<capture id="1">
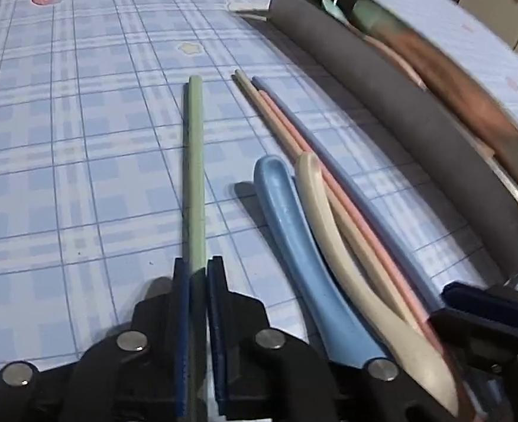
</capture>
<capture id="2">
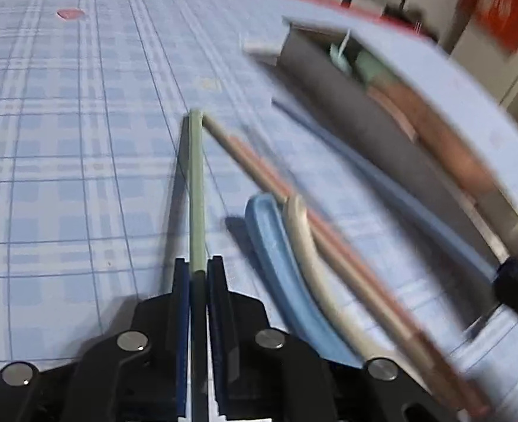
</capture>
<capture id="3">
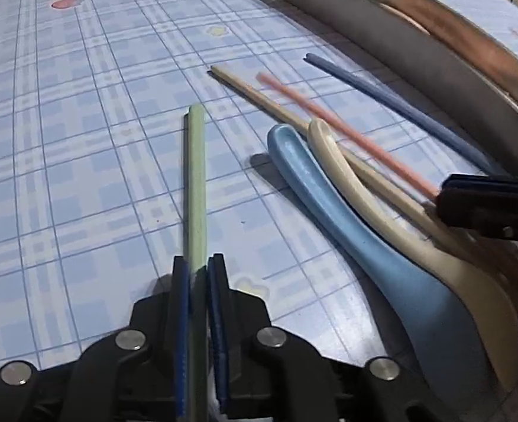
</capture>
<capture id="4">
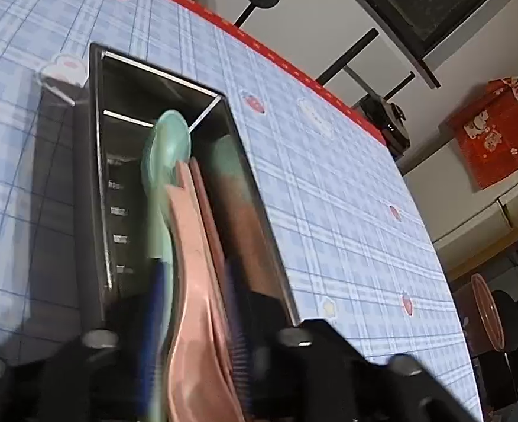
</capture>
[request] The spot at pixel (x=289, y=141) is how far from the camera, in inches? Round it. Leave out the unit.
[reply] 14
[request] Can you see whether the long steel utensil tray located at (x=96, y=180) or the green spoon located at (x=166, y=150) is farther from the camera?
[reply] green spoon
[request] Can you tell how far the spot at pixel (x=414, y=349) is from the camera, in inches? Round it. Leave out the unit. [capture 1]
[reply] 5
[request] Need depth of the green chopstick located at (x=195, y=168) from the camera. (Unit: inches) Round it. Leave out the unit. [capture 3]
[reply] 6
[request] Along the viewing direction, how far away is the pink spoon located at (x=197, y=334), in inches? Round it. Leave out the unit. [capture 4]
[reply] 6
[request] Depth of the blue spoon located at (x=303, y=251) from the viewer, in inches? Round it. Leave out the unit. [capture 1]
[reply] 6
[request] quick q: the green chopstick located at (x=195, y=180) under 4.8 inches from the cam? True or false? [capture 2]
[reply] False
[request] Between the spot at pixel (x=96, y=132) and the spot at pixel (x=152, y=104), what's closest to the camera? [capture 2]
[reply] spot at pixel (x=96, y=132)
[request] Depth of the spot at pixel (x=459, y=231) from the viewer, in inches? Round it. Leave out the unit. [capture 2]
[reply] 8
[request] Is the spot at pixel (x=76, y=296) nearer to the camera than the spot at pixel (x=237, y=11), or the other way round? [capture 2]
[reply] spot at pixel (x=76, y=296)
